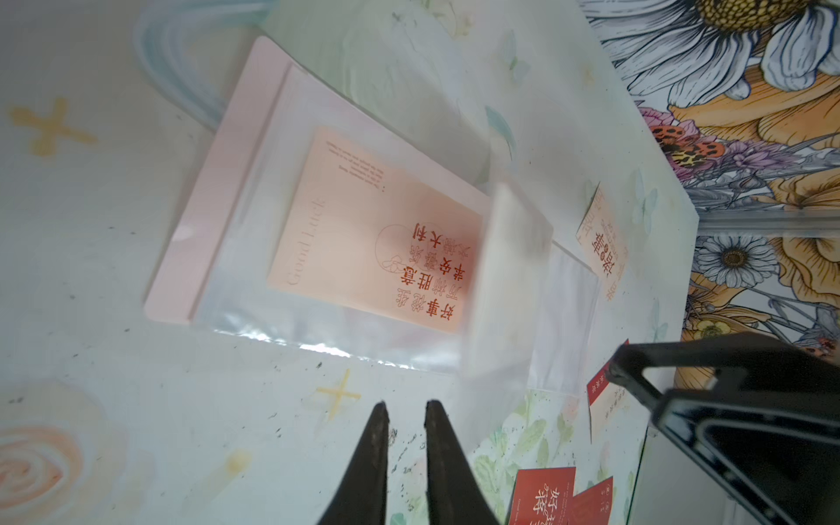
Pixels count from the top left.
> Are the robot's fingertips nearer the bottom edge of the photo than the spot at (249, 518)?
no
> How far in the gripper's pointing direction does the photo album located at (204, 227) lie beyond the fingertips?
7.6 centimeters
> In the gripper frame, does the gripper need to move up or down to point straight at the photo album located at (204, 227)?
up
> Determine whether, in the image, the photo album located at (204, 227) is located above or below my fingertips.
above
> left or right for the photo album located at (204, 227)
left
